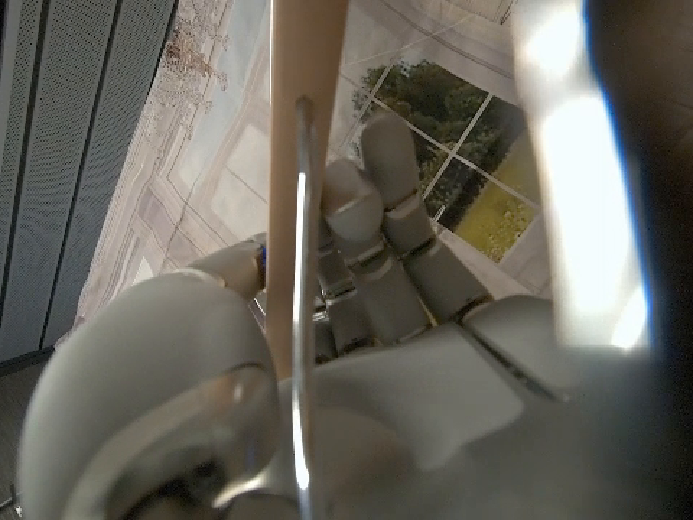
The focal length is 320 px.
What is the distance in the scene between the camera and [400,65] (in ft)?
1.441

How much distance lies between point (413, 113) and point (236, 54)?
0.981 ft

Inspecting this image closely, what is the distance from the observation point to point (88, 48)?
1.072 metres

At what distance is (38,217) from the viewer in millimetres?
1241

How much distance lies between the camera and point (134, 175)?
25.51 inches

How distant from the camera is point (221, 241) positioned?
53.4cm

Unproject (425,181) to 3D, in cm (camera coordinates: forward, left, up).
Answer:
(44.8, -10.4, 9.7)

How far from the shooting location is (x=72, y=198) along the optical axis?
1314 mm

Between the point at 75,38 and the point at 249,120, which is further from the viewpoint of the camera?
the point at 75,38

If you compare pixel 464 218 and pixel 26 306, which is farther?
pixel 26 306

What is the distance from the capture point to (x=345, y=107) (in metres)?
0.443

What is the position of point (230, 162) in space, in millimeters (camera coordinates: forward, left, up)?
(509, 190, 145)

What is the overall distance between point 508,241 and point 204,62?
0.558 meters

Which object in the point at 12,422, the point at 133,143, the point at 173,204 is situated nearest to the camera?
the point at 173,204

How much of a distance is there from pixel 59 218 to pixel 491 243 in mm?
1704

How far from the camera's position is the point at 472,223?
443mm

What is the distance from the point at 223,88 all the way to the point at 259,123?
0.119 meters

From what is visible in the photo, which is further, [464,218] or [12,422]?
[12,422]

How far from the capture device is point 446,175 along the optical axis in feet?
1.453

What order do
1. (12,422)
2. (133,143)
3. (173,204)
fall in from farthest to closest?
(12,422), (133,143), (173,204)

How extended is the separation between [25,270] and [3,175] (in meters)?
0.453

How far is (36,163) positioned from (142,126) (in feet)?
2.974

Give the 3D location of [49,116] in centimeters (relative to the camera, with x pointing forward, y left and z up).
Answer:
(108.8, 108.0, 48.0)
